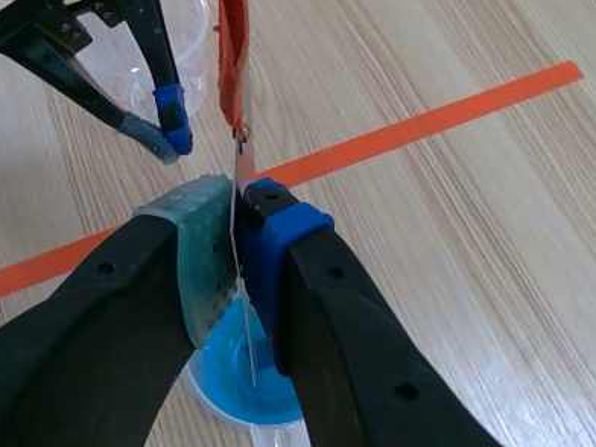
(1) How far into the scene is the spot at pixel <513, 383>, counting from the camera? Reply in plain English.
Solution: The depth is 39.4 cm.
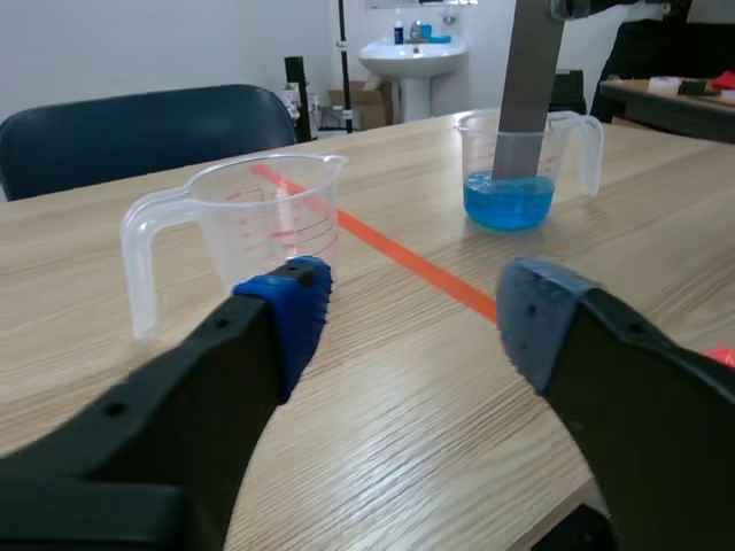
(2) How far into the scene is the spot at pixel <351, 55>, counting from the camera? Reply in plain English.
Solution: The depth is 263.4 cm.
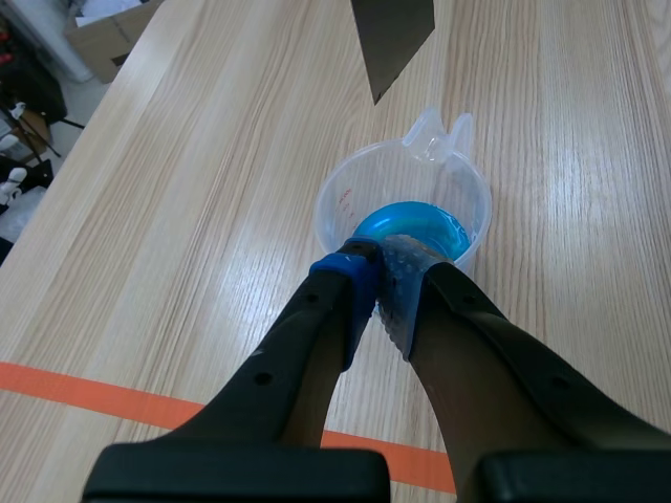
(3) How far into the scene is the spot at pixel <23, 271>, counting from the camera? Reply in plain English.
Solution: The depth is 38.3 cm.
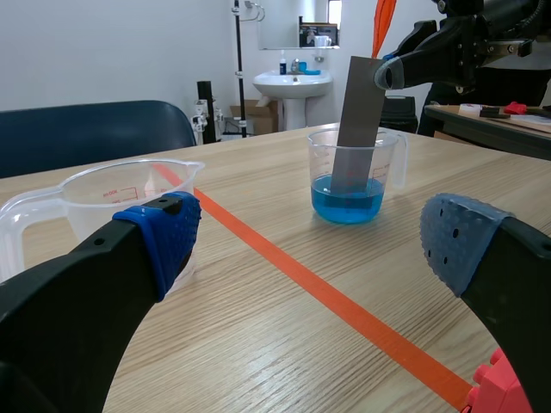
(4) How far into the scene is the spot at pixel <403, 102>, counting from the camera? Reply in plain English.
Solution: The depth is 241.0 cm.
